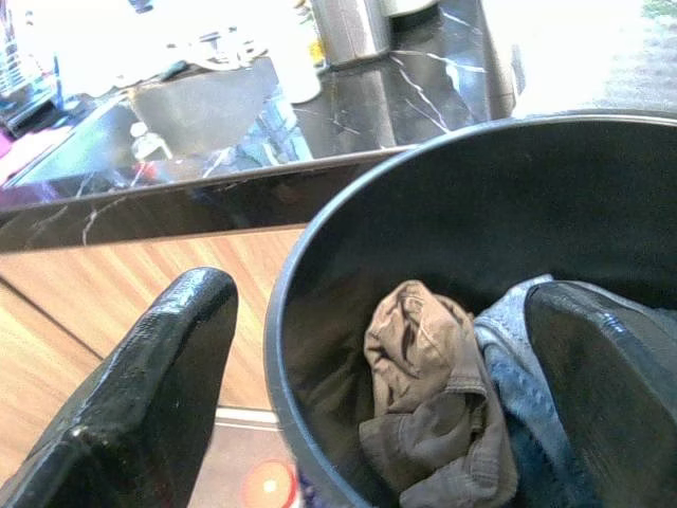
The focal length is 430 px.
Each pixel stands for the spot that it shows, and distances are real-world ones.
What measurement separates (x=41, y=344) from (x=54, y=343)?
0.148 ft

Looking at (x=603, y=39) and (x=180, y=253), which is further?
(x=180, y=253)

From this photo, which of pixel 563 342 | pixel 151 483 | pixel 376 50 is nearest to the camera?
pixel 151 483

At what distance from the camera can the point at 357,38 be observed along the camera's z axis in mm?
647

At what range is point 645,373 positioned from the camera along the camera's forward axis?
6.4cm

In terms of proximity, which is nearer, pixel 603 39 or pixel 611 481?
pixel 611 481

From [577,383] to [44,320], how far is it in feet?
4.214

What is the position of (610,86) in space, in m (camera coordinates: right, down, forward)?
(0.170, -0.105, 0.271)

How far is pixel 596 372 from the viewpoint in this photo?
0.075 meters

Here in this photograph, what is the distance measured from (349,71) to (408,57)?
0.095 meters

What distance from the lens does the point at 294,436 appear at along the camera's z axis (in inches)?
5.48

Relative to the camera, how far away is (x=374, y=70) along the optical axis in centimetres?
65.3

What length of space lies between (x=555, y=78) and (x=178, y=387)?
0.323 m

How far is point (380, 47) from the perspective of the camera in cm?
65.6

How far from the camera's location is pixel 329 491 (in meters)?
0.118

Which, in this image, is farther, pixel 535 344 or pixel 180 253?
pixel 180 253

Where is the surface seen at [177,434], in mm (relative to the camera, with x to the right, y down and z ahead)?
(-26, 29, 69)

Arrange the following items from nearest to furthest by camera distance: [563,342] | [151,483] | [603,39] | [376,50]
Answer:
[151,483] → [563,342] → [603,39] → [376,50]

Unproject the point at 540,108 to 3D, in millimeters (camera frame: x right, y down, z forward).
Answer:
(148, -108, 321)

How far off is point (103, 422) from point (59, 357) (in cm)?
145.8

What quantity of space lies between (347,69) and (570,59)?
0.459 m

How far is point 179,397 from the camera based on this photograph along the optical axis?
69mm

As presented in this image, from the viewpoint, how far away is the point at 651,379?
2.50 inches
